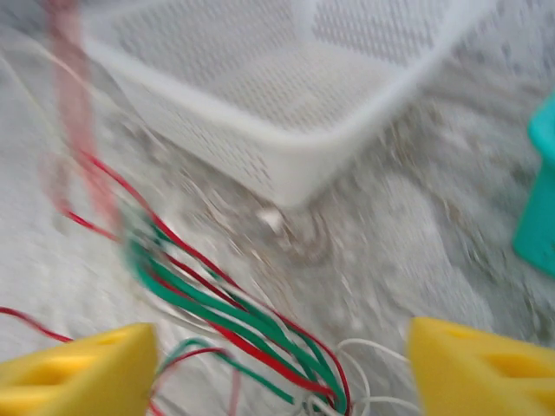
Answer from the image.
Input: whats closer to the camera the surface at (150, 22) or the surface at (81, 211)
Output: surface at (81, 211)
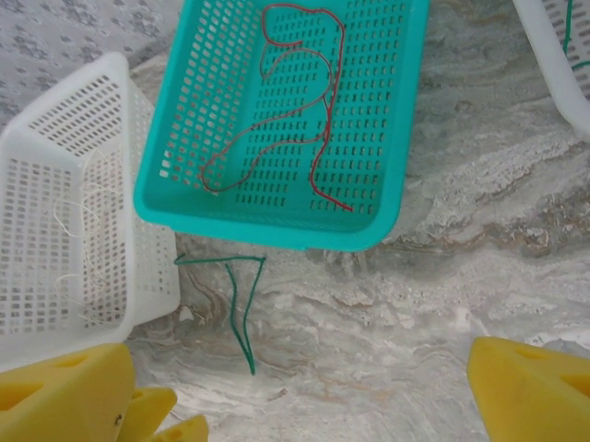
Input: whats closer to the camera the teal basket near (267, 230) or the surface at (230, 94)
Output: teal basket near (267, 230)
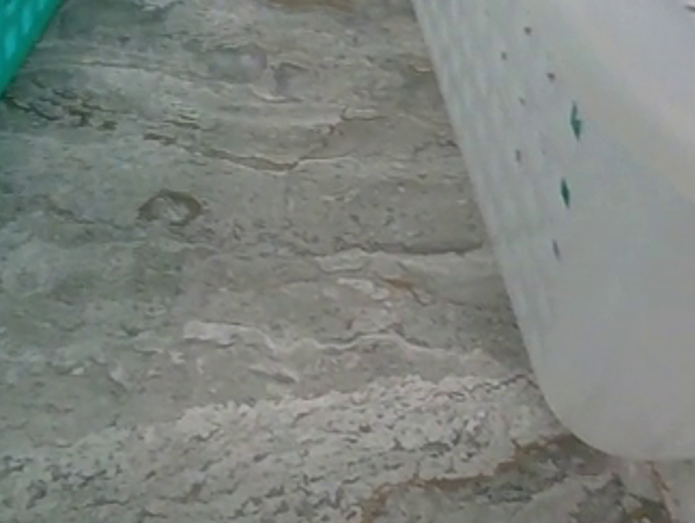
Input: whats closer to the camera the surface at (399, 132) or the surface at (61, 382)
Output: surface at (61, 382)
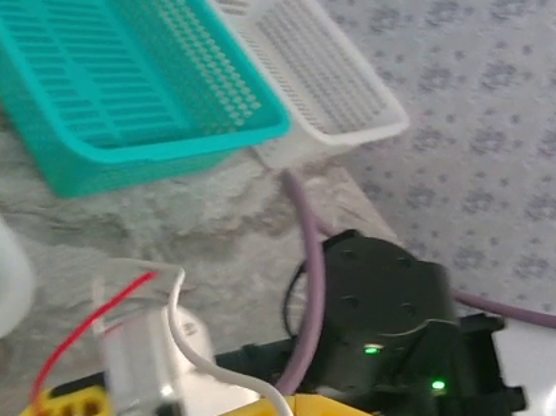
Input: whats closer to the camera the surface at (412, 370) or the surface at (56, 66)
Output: surface at (412, 370)
